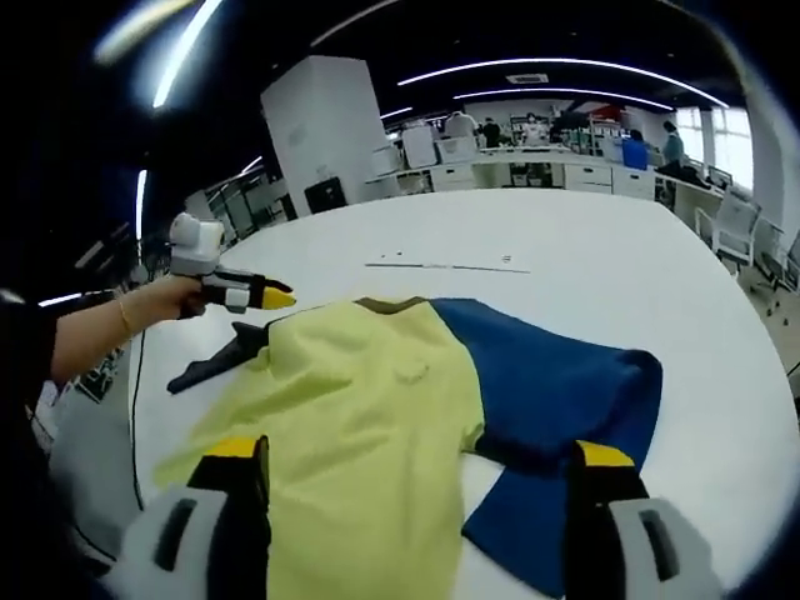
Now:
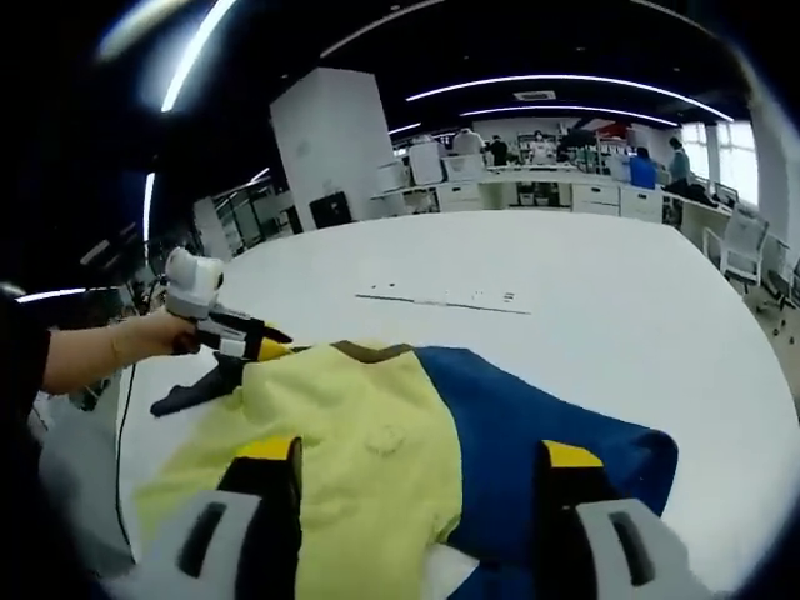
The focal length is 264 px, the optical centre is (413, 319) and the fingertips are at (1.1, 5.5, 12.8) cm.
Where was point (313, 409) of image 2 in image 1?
[339, 355]
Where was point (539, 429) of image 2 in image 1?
[542, 357]
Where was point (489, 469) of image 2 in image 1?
[503, 388]
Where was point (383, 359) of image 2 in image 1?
[400, 310]
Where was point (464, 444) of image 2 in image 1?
[480, 370]
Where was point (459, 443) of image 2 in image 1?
[475, 369]
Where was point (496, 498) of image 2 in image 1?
[515, 410]
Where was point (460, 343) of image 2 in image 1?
[467, 295]
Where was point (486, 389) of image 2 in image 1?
[494, 328]
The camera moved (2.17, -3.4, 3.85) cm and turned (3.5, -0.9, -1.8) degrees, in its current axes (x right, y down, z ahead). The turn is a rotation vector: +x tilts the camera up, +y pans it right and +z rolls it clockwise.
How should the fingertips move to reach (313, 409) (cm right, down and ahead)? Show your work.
Match in image 1: (339, 355)
Lens distortion: too large to triangulate
Depth ≈ 22.9 cm
Right of the camera ≈ -9.6 cm
Down from the camera ≈ 8.6 cm
From the fingertips = (right, down, depth) − fingertips = (-9.6, 8.6, 22.9) − (1.1, 5.5, 12.8) = (-10.7, 3.1, 10.1) cm
Is that point where the fingertips would close? no
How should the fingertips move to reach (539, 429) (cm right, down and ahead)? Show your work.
Match in image 1: (542, 357)
Lens distortion: too large to triangulate
Depth ≈ 17.2 cm
Right of the camera ≈ 9.6 cm
Down from the camera ≈ 8.4 cm
From the fingertips = (right, down, depth) − fingertips = (9.6, 8.4, 17.2) − (1.1, 5.5, 12.8) = (8.5, 2.9, 4.4) cm
Is that point where the fingertips would close? no
